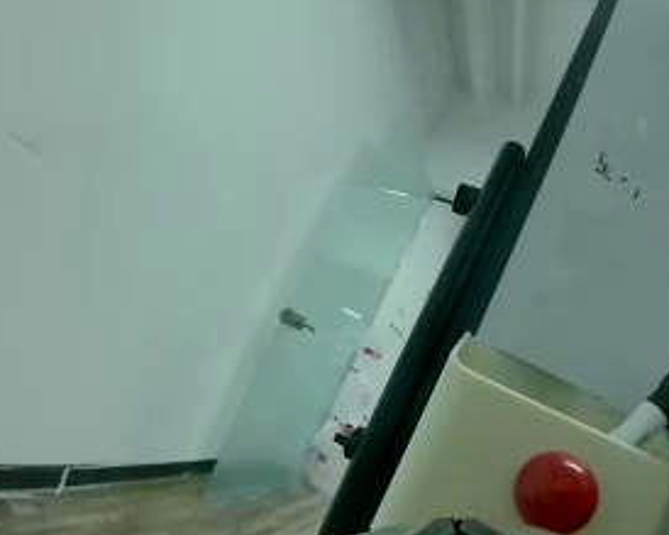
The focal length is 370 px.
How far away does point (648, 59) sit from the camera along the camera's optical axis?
0.288 m

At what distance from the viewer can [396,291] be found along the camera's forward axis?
108.19 inches

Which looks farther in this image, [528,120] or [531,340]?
[528,120]

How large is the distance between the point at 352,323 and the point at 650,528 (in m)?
2.551

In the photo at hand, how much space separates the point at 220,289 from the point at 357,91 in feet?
4.210

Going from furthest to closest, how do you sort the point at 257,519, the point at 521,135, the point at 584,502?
the point at 521,135, the point at 257,519, the point at 584,502

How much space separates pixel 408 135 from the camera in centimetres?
252.6

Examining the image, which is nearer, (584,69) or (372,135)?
(584,69)

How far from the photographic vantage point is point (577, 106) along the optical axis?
0.286m

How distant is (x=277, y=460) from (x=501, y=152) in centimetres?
247.0

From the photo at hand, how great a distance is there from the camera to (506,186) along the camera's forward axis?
0.870 ft

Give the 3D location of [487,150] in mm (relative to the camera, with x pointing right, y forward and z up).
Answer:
(1123, 2692, 950)

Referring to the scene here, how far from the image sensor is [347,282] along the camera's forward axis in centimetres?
246.8

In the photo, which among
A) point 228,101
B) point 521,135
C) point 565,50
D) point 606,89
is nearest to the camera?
point 606,89

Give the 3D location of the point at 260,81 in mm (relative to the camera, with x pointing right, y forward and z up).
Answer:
(-342, 1615, 794)

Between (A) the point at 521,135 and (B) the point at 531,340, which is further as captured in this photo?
(A) the point at 521,135

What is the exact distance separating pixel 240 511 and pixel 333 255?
1566 mm

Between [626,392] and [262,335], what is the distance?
1975 mm

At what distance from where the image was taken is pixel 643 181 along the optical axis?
240mm

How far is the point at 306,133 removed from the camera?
190.9 cm

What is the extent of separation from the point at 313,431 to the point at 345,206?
1549mm

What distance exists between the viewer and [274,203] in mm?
1895

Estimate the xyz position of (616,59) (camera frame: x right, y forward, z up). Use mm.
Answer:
(269, 297, 236)
